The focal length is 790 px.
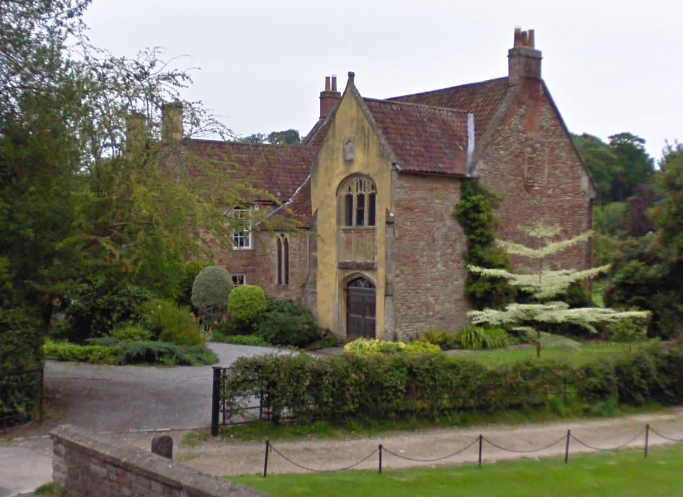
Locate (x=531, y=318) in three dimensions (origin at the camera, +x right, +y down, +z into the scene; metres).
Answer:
(5.43, 1.99, 22.62)

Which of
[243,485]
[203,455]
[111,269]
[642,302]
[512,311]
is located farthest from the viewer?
[642,302]

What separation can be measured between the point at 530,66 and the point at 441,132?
4.66 meters

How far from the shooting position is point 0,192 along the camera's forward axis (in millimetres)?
15305

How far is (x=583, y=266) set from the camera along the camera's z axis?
32.6 meters

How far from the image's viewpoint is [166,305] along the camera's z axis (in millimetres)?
25891

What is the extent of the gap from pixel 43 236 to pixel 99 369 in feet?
23.8

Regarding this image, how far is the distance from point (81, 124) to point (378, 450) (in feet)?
29.5

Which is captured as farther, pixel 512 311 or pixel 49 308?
pixel 512 311

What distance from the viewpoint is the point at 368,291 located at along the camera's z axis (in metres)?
28.7

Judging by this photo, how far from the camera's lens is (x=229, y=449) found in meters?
14.6

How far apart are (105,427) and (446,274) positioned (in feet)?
51.1

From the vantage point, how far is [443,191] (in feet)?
93.7

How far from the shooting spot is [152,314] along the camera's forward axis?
83.7ft

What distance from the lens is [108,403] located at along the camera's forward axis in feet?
57.6

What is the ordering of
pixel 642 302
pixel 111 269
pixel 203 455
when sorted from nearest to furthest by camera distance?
1. pixel 203 455
2. pixel 111 269
3. pixel 642 302

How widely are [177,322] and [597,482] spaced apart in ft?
51.7

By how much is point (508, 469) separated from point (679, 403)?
868 centimetres

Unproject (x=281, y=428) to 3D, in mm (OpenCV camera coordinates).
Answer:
(-1190, 3570, 15727)

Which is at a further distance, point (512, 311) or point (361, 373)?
point (512, 311)

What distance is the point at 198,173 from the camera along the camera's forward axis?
31156mm

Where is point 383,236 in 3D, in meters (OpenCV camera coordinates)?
(1.49, -0.44, 27.70)
